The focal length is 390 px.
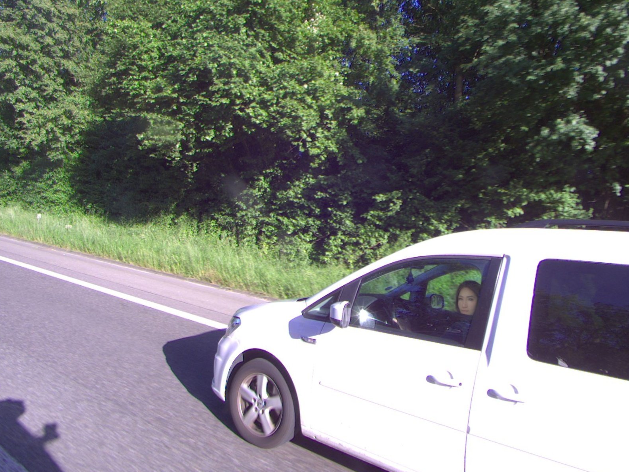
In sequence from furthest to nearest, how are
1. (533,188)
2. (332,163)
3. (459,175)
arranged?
(332,163) → (459,175) → (533,188)

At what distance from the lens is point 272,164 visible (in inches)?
635

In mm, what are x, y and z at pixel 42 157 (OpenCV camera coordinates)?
(-18675, -5183, 28006)

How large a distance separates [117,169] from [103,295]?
15315 mm

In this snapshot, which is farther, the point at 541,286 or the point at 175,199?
the point at 175,199

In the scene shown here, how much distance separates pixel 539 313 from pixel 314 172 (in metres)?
12.0

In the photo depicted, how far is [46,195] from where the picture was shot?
24304 mm

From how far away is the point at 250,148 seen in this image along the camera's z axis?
647 inches

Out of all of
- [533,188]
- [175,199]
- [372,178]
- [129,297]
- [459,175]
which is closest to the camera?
[129,297]

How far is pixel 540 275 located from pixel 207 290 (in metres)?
9.02

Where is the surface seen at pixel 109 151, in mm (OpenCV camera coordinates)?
(-10767, -4240, 21234)

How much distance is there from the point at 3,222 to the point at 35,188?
7.14m

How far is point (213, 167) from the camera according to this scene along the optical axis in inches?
642

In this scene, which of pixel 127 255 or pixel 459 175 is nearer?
pixel 459 175

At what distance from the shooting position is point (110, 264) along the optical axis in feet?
45.1

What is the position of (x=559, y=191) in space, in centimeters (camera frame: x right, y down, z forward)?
(654, -115, 1016)

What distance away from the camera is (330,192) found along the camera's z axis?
41.9ft

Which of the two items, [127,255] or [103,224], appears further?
[103,224]

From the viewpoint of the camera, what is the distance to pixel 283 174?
15078 millimetres

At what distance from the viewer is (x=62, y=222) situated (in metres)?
19.9

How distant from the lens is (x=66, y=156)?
24.2 m

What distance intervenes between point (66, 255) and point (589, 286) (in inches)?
644

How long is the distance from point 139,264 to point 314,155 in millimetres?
6786
